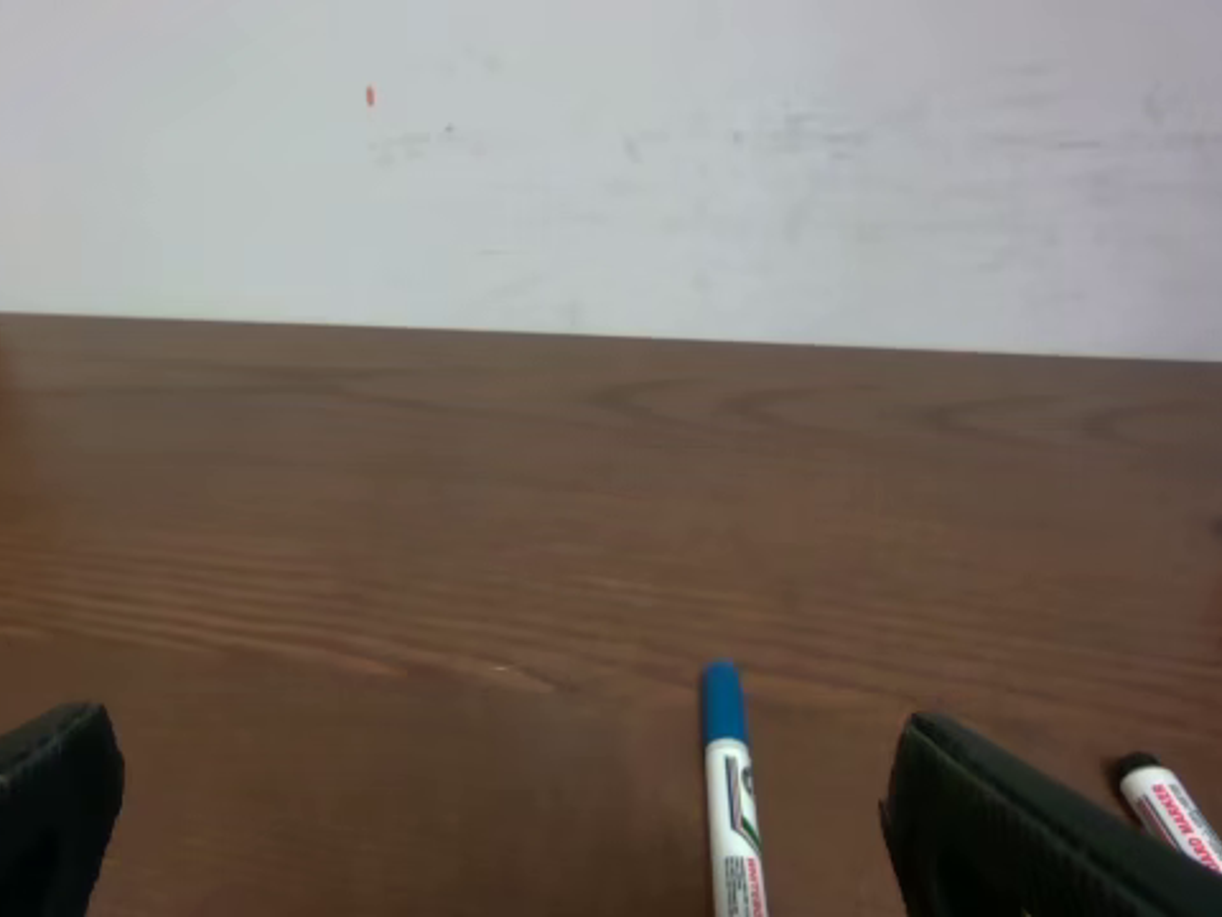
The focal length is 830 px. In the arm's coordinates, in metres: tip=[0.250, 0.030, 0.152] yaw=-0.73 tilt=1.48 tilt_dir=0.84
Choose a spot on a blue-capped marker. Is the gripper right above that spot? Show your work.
Blue-capped marker: at (734, 829)
Going straight down, the gripper lands: below the picture
Gap right in the picture ≈ 0.070 m
Gap up in the picture ≈ 0.092 m
Picture right, in the arm's axes = (cos(yaw), sin(yaw)) = (cos(-0.73), sin(-0.73)) = (0.745, -0.667)
Picture up, in the arm's axes = (-sin(yaw), cos(yaw)) = (0.667, 0.745)
Move = gap right * picture right + gap up * picture up = 0.070 * (0.745, -0.667) + 0.092 * (0.667, 0.745) = (0.114, 0.022) m
Target = tip + move = (0.250, 0.030) + (0.114, 0.022) = (0.364, 0.052) m
Distance to move = sqrt(0.114^2 + 0.022^2) = 0.116 m
Lined up (within 0.02 m)? 0.116 >= 0.02, so no
